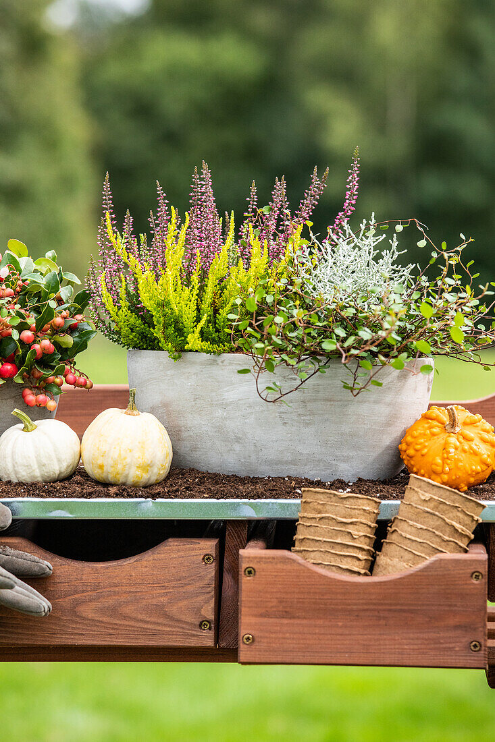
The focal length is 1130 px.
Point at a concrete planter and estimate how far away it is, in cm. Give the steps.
Location: (279, 428)
Edges: (136, 401), (401, 432)
Span in pixels = √((401 - 136)² + (432 - 401)²) = 267 px
Real span ≈ 30.7 cm
Depth = focal length · real span / span in pixels = 1130 · 30.7 / 267 = 129.9 cm
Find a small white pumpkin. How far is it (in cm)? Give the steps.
Location: (126, 447)
Edges: (82, 436), (171, 458)
Span in pixels = √((171 - 82)² + (458 - 436)²) = 92 px
Real span ≈ 10.0 cm
Depth = focal length · real span / span in pixels = 1130 · 10.0 / 92 = 122.8 cm
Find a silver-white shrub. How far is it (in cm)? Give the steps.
Location: (353, 266)
Edges: (300, 268), (412, 264)
Span in pixels = √((412 - 300)² + (268 - 264)²) = 112 px
Real span ≈ 12.7 cm
Depth = focal length · real span / span in pixels = 1130 · 12.7 / 112 = 128.1 cm
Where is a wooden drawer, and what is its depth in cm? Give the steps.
Location: (363, 613)
Edges: (241, 610), (486, 615)
Span in pixels = √((486 - 241)² + (615 - 610)²) = 245 px
Real span ≈ 24.2 cm
Depth = focal length · real span / span in pixels = 1130 · 24.2 / 245 = 111.6 cm
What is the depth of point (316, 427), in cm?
129.1
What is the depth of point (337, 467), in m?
1.303
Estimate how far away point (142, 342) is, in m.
1.340
